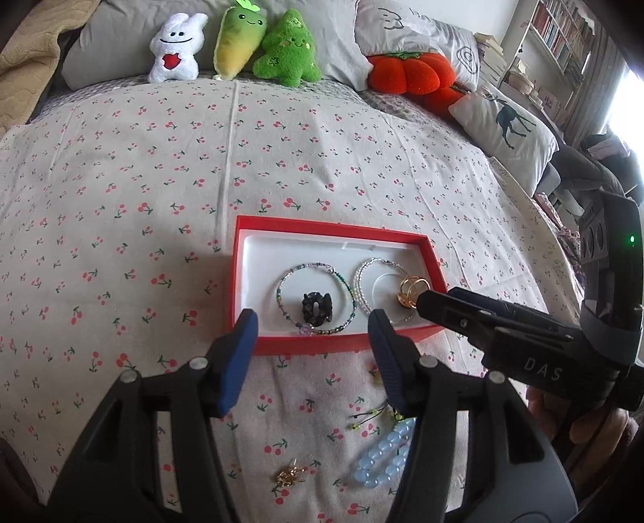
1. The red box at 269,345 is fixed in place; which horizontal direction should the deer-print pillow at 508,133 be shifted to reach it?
Left.
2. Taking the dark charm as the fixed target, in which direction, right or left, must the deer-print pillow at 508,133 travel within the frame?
Left.
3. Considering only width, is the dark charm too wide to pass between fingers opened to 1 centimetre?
Yes.
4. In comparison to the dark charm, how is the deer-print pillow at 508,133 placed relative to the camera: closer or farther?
Farther.
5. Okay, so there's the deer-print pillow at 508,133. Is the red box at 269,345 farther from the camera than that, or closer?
Closer.
